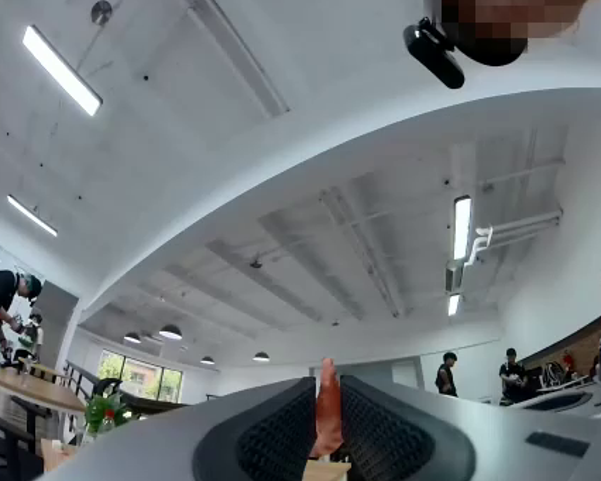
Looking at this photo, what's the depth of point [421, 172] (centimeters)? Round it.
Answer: 250
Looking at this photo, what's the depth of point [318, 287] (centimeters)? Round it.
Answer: 524
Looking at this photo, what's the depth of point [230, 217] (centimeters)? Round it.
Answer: 146
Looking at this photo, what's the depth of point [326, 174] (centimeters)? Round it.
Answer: 117
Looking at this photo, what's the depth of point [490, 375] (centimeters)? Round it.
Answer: 358
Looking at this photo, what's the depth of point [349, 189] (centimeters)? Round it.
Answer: 274
